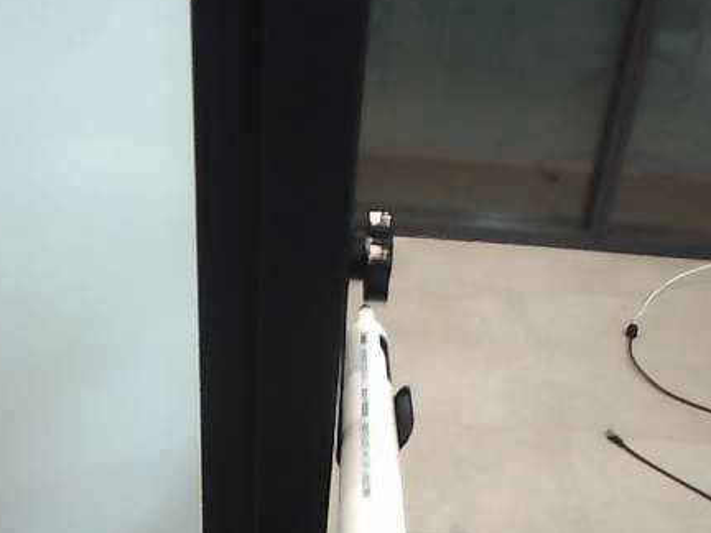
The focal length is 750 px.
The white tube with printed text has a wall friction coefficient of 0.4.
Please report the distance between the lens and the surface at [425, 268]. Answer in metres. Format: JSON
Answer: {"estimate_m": 2.13}
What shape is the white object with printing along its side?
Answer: long, roughly cylindrical tube
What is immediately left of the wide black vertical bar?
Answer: a pale, bluish-white panel
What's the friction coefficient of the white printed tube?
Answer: 0.4
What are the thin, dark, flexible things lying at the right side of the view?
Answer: cables
